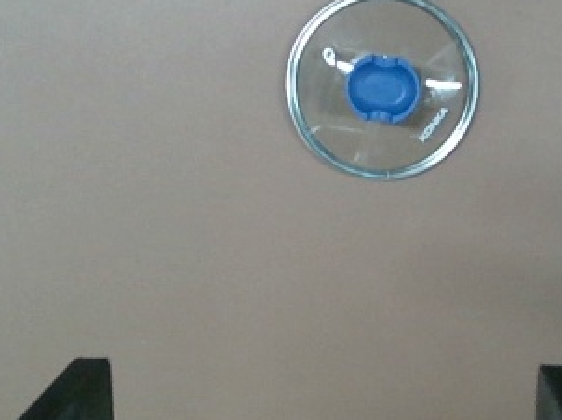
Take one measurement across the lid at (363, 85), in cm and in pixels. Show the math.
Real span ≈ 17.2 cm
Edge pixels: (287, 85), (477, 85)
Apparent span = 477 - 287 = 190 px
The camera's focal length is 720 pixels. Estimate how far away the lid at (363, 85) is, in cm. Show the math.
Distance from the camera = focal length * real span / apparent span = 720 * 17.2 / 190 = 65.2 cm
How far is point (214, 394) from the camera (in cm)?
69.4
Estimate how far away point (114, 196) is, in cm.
67.4
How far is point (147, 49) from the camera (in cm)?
65.8
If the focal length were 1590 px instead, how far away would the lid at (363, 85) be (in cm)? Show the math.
Distance from the camera = focal length * real span / apparent span = 1590 * 17.2 / 190 = 143.9 cm
